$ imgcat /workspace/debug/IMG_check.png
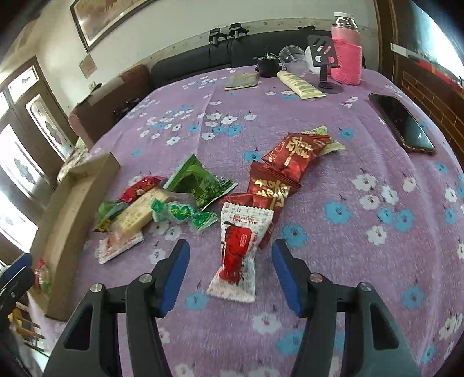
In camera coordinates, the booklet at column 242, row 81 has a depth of 38.6 centimetres.
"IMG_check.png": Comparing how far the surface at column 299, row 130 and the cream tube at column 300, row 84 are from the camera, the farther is the cream tube at column 300, row 84.
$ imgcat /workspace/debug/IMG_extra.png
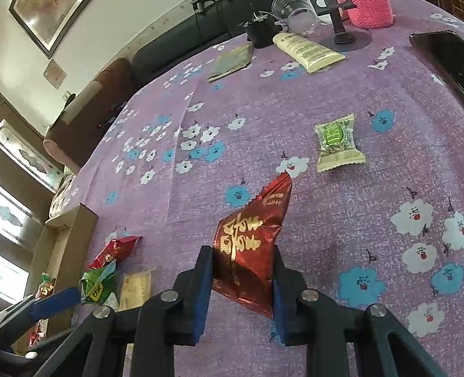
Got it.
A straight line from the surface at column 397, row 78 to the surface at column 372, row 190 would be 13.2 centimetres long.
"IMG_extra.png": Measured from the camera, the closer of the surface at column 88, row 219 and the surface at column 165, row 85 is the surface at column 88, row 219.
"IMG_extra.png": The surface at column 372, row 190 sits 12.6 centimetres from the camera.
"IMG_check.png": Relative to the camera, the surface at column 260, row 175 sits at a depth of 15.7 centimetres.
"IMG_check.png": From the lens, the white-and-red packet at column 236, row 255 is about 11.9 centimetres away.
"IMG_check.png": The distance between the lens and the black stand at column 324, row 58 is 24.5 centimetres.
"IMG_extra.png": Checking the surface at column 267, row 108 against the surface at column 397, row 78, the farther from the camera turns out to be the surface at column 267, row 108.
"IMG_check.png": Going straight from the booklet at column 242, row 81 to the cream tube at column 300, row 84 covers 16.7 centimetres.
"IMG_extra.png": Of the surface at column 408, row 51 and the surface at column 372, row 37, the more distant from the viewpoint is the surface at column 372, row 37.
